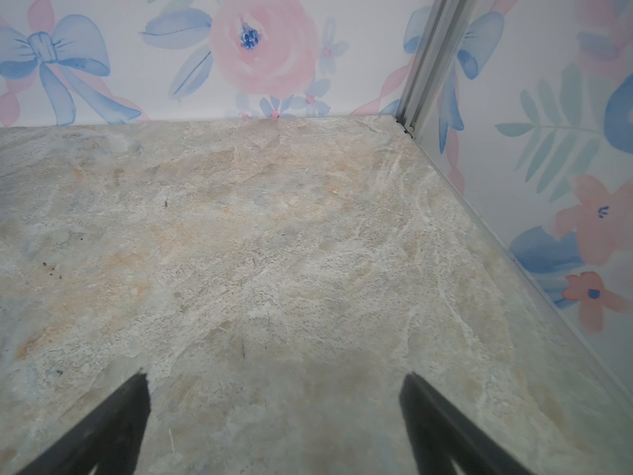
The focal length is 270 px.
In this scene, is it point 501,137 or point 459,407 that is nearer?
point 459,407

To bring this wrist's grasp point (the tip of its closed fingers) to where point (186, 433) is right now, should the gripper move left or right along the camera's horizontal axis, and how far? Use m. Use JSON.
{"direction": "left", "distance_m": 0.059}

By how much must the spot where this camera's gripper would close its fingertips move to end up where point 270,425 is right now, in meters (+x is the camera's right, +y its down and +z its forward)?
(-0.013, 0.054, 0.061)

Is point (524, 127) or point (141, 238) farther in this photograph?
point (524, 127)

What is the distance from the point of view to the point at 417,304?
0.221 metres

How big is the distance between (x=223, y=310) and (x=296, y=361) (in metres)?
0.063

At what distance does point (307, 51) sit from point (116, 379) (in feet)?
1.341

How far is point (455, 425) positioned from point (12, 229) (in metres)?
0.342

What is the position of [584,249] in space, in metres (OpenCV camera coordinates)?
(0.235, 0.010, 0.277)

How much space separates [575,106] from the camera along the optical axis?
0.273 m

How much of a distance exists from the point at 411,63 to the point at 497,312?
356 millimetres

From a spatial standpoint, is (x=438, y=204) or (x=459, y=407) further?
(x=438, y=204)

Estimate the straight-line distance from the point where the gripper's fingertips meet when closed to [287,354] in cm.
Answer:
9.2

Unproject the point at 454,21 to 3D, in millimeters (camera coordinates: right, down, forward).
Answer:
(173, -260, 370)

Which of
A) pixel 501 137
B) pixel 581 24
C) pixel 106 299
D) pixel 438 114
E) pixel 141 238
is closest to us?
pixel 106 299

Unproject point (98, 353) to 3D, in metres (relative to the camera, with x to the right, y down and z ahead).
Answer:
(-0.146, 0.073, 0.159)

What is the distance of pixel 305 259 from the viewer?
0.763ft

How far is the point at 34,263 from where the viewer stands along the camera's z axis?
0.189 meters

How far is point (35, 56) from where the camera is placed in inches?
11.08

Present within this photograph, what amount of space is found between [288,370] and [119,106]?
0.404 metres

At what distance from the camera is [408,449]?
0.161 meters

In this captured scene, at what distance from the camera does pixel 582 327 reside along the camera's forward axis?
0.929 feet

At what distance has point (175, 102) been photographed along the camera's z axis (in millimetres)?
362

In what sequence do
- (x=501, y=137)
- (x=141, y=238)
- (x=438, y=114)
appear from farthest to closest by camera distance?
(x=438, y=114)
(x=501, y=137)
(x=141, y=238)

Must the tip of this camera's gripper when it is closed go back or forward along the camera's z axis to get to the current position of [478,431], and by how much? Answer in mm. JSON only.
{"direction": "back", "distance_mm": 19}

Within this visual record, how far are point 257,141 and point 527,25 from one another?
30.2 cm

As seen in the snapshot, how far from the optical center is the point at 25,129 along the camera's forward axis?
295 millimetres
